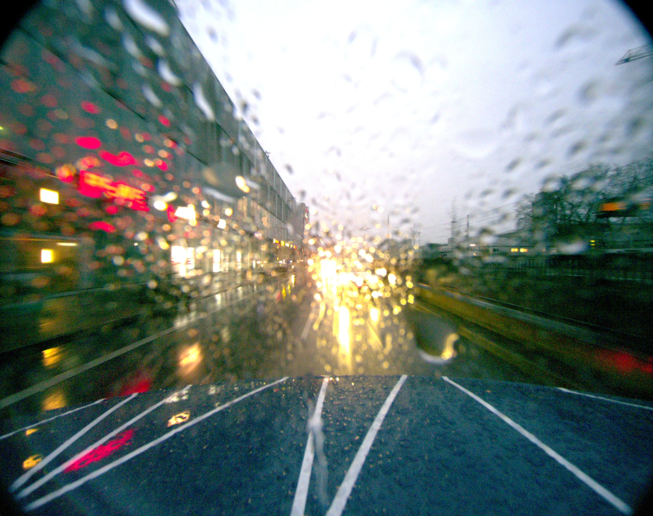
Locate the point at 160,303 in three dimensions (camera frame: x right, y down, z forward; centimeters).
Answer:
(-625, 161, 856)

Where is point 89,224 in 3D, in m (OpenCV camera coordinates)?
(-10.07, -1.53, 9.68)

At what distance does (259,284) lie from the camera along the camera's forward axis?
18.9m

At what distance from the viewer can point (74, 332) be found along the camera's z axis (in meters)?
5.36

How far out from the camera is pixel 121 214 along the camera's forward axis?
11.3 metres

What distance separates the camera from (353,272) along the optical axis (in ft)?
35.3

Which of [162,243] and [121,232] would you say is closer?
[162,243]

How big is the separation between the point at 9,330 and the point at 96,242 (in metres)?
6.15

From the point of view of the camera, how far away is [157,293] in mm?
8284

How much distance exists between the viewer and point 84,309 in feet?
25.1

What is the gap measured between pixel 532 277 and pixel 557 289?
400 centimetres

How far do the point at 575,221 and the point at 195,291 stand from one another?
206 feet

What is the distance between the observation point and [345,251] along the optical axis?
1037 centimetres

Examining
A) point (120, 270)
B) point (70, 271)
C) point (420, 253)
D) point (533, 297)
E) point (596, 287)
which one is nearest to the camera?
point (596, 287)

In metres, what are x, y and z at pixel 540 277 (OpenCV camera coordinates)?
(10.99, 0.86, 11.85)

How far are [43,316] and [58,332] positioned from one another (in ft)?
1.89

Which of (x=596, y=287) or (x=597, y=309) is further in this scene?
(x=596, y=287)

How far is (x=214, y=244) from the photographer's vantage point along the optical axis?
19882 millimetres

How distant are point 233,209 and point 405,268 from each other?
19.7 meters

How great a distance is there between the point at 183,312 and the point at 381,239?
43632 millimetres

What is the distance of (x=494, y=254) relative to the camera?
6571 centimetres

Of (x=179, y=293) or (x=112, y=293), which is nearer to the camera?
(x=179, y=293)

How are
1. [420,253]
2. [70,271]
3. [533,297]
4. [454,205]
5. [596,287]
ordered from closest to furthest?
1. [596,287]
2. [533,297]
3. [454,205]
4. [70,271]
5. [420,253]
